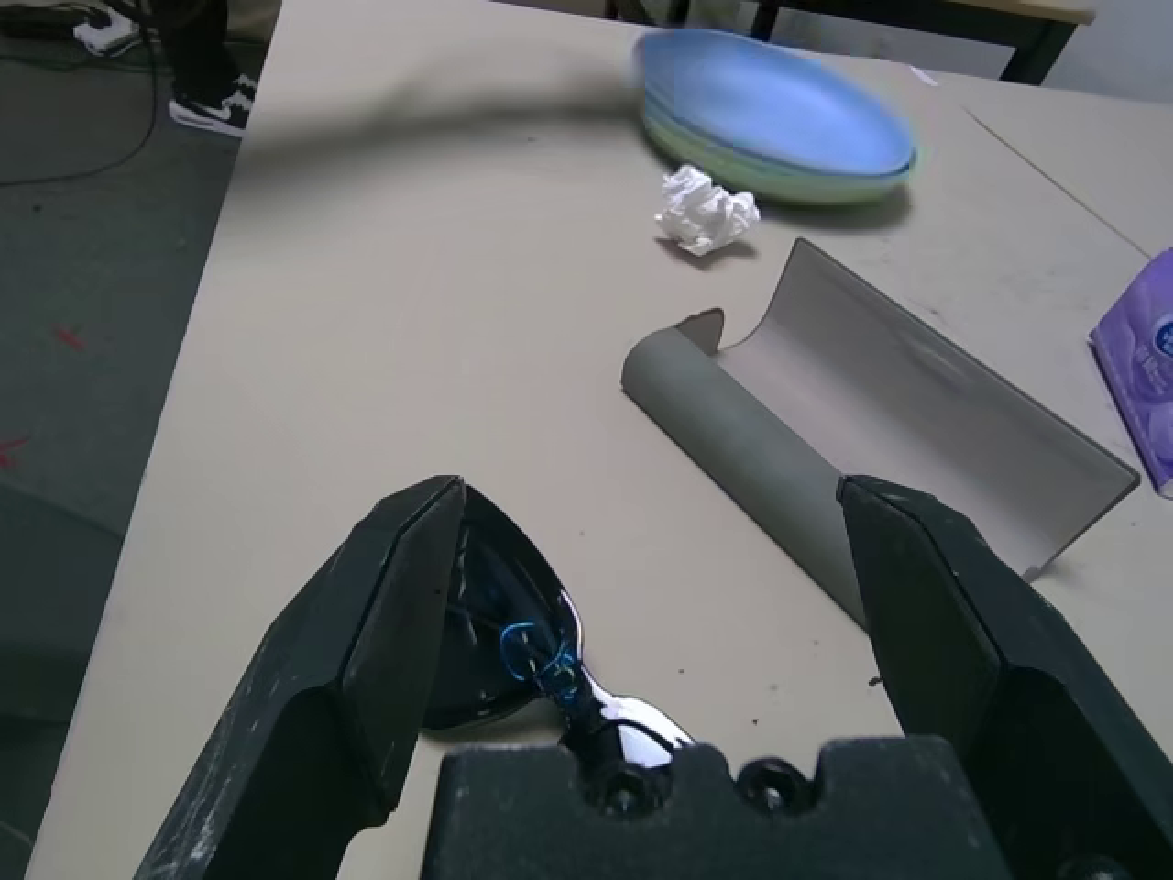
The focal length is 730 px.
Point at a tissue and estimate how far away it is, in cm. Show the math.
Pixel: (702, 219)
Endpoints: (663, 196), (743, 234)
Size in the image = √((743 - 663)² + (234 - 196)²) = 89 px
Real size ≈ 4.5 cm
Distance from the camera = focal length · real size / size in the image = 730 · 4.5 / 89 = 36.9 cm
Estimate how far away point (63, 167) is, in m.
1.59
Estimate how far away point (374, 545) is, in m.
0.10
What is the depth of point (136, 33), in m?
1.96
